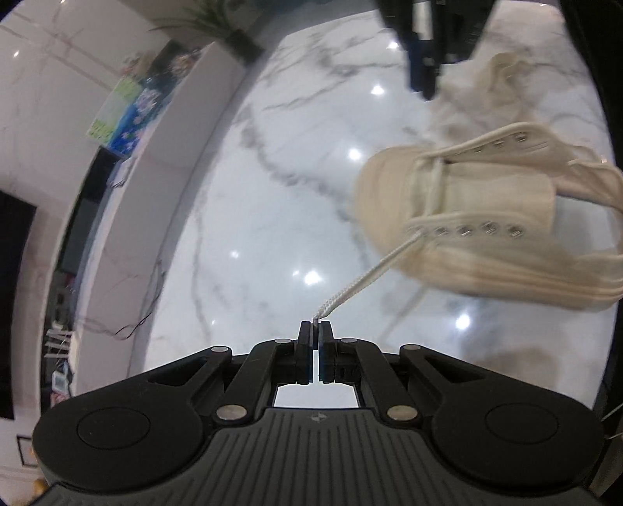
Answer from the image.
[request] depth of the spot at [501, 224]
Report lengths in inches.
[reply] Estimated at 5.4 in.
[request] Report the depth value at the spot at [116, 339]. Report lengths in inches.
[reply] I'd say 44.1 in.
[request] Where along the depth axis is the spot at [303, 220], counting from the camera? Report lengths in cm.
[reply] The spot at [303, 220] sits about 31.4 cm away.
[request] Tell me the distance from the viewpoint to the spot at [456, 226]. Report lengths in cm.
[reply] That's 15.1 cm.
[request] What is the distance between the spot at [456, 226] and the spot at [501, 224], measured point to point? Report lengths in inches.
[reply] 1.1 in
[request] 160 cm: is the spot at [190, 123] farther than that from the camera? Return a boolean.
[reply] false
